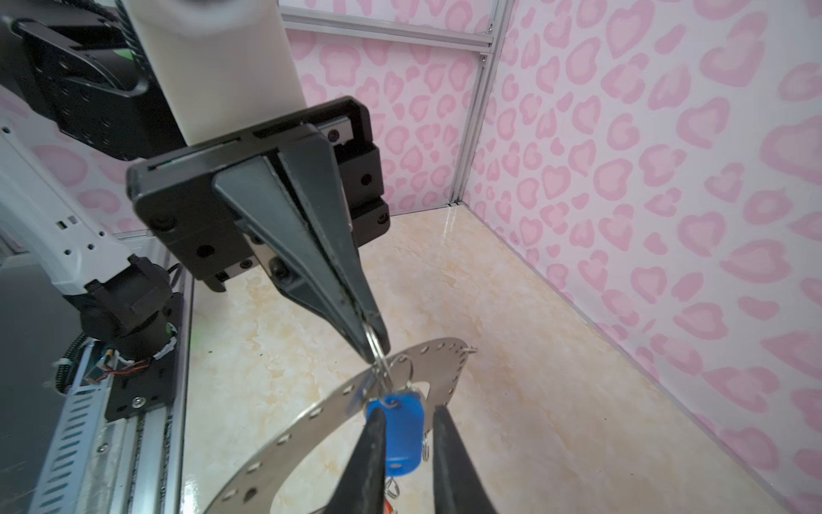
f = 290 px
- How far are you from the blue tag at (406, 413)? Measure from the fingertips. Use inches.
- Something like 0.4 in.
